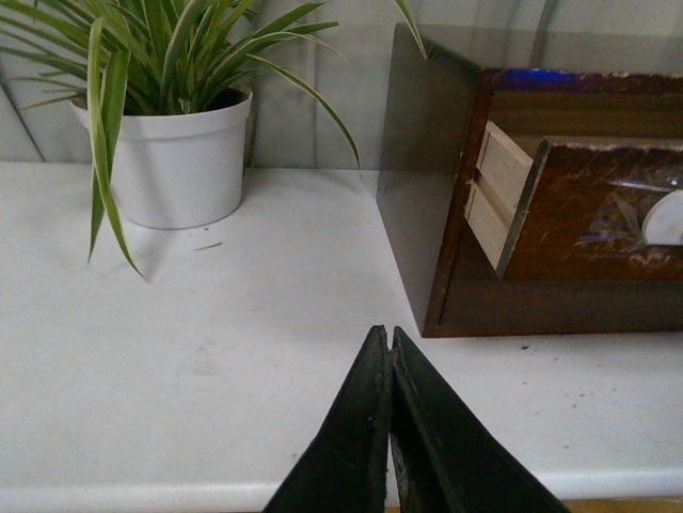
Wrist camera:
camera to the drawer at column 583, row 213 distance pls Approximately 0.190 metres.
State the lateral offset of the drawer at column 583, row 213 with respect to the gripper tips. Close to 0.099 metres right.
